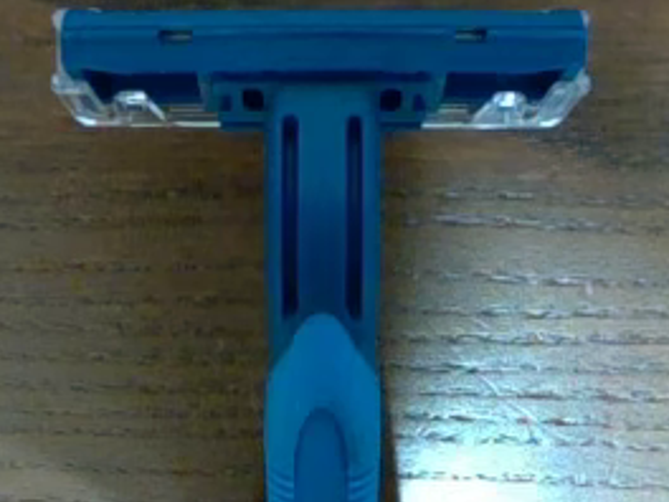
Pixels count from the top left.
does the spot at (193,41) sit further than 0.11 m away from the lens no
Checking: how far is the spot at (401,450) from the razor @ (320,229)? I get 0.033 m.
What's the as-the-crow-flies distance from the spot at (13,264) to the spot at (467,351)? My estimate is 0.047 m.
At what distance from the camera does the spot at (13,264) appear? About 0.081 m.
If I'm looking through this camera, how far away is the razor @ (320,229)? I'd say 0.071 m.
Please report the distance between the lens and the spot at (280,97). Close to 0.070 m.
